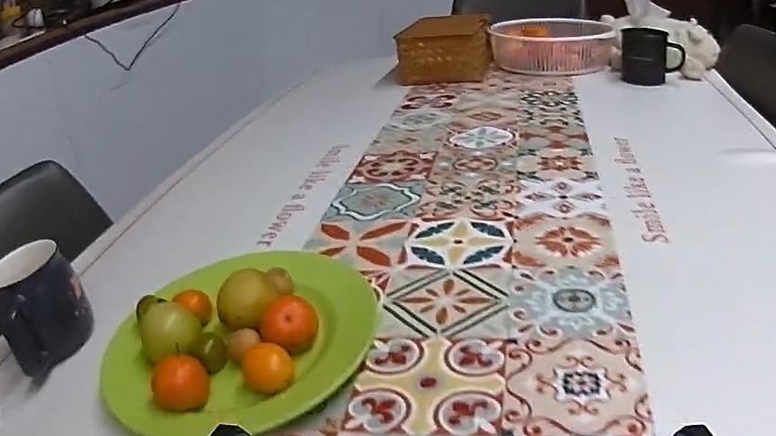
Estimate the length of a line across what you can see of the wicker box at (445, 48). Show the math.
Actual span ≈ 16.9 cm
Edge pixels: (397, 52), (489, 46)
Apparent span = √((489 - 397)² + (52 - 46)²) = 92 px
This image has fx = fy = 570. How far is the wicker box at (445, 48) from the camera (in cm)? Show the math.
Distance = focal length · actual span / apparent span = 570 · 16.9 / 92 = 104.7 cm
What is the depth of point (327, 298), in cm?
43.9
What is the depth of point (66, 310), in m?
0.400
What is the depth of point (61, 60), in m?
0.982
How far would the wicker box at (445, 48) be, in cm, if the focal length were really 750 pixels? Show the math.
Distance = focal length · actual span / apparent span = 750 · 16.9 / 92 = 137.8 cm
